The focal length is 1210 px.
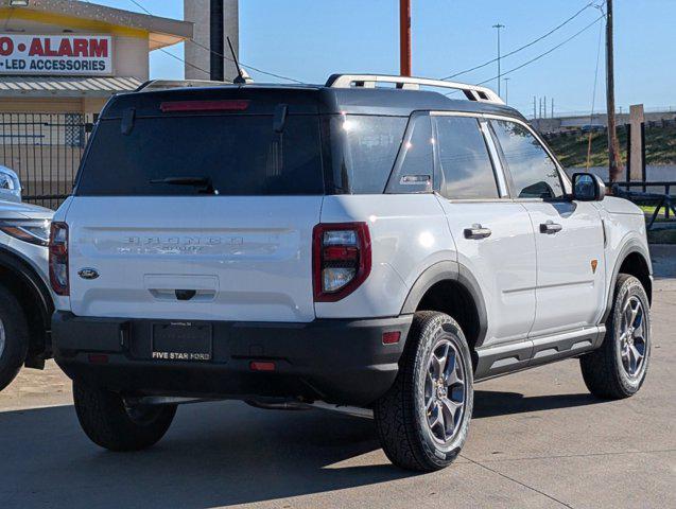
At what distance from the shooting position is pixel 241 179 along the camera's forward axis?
591 centimetres

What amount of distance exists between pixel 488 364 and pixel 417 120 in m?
1.45

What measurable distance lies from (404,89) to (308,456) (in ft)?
6.85

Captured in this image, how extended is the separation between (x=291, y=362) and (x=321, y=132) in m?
1.12

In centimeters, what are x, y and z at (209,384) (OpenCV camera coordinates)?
(-63, 63, 590)

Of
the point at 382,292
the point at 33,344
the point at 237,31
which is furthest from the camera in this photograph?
the point at 237,31

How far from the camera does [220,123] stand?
6035 mm

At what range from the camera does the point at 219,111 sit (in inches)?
238

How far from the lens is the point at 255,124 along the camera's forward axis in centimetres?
598

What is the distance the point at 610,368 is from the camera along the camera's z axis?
8117 mm

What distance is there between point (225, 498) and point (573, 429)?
251 centimetres

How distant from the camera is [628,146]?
37375 millimetres

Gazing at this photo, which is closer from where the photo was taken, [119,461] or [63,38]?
[119,461]

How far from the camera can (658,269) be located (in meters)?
19.0

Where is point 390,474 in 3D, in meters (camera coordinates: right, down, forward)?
(0.27, 1.13, 6.18)

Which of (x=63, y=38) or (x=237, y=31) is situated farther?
(x=237, y=31)

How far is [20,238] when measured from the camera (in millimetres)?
8594

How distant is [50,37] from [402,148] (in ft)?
69.6

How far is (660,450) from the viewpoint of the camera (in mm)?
6719

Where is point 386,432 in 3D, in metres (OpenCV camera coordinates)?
(0.24, 0.88, 6.01)

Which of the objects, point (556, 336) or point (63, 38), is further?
point (63, 38)

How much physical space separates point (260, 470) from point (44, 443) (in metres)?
1.54

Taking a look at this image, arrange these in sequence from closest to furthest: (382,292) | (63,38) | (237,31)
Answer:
1. (382,292)
2. (63,38)
3. (237,31)
